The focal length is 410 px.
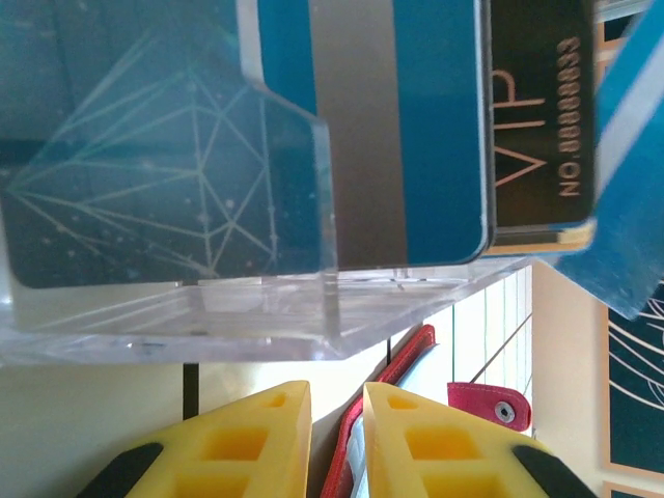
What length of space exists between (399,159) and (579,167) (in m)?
0.046

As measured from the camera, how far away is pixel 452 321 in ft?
0.829

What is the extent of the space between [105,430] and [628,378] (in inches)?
31.62

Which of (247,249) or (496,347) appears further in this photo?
(496,347)

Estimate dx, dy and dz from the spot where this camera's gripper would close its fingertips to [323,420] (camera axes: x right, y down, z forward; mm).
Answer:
(-3, 17, 30)

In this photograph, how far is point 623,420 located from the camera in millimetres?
657

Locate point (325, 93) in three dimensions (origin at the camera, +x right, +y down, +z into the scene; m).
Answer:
(-0.001, -0.018, 0.046)

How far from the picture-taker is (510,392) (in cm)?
20.0

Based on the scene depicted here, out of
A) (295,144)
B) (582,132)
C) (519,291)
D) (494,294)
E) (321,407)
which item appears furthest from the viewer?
(519,291)

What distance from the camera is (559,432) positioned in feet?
2.284

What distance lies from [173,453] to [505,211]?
0.070m

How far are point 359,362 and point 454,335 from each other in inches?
5.25

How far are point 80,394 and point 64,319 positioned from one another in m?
0.012

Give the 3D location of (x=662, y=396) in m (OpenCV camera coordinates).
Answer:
(0.519, 0.227, 0.635)

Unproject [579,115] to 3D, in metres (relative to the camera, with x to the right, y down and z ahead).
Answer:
(0.044, -0.024, 0.071)

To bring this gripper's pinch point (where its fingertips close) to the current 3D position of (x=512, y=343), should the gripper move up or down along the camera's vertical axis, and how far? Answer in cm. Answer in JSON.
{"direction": "down", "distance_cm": 7.3}

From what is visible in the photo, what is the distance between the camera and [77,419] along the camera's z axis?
0.063 m

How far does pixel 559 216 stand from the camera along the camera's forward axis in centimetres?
7.6

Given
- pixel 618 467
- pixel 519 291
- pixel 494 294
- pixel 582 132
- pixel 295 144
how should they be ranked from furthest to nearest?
pixel 618 467 > pixel 519 291 > pixel 494 294 > pixel 582 132 > pixel 295 144

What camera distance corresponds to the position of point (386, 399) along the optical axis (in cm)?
8.0

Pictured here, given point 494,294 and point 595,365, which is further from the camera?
point 595,365

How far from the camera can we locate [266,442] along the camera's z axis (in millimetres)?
65

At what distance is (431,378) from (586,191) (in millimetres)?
128

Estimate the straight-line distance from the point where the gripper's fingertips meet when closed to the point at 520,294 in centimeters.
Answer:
51.0

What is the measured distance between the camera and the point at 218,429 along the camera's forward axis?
0.230 feet

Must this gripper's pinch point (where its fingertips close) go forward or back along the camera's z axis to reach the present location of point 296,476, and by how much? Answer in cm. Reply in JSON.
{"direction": "back", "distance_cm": 2.1}

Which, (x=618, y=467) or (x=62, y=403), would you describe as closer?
(x=62, y=403)
